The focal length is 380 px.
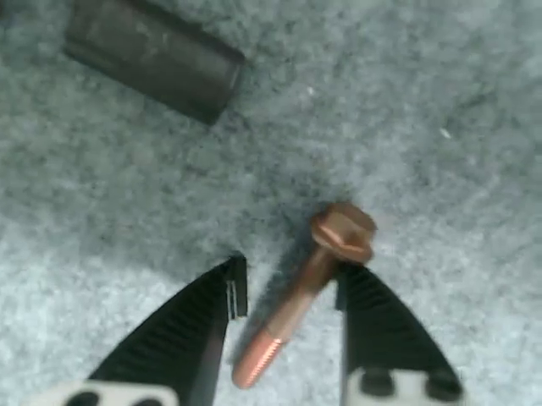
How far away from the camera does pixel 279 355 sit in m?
0.138

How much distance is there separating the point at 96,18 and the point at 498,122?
0.344 feet

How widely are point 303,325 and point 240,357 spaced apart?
0.025 metres

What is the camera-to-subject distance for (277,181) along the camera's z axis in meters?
0.109

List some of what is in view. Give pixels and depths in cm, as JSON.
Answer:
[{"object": "black sleeve", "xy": [152, 55], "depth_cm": 7.8}, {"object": "copper bolt", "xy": [343, 233], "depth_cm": 10.4}]

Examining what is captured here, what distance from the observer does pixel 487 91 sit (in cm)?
10.4

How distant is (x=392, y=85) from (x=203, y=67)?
51 mm

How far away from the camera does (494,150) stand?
0.368 feet

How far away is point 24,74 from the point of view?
91mm

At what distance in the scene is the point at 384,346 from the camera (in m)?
0.084

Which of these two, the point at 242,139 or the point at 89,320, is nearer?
the point at 242,139

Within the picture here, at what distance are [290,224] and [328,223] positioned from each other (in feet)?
0.044

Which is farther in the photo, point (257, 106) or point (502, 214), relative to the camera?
point (502, 214)

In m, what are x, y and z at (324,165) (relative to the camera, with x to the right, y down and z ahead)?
(0.016, -0.011, 0.108)

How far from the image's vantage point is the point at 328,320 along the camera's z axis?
134mm

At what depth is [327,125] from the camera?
0.340 feet

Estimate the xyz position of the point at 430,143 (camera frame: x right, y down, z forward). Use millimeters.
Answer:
(46, -17, 109)
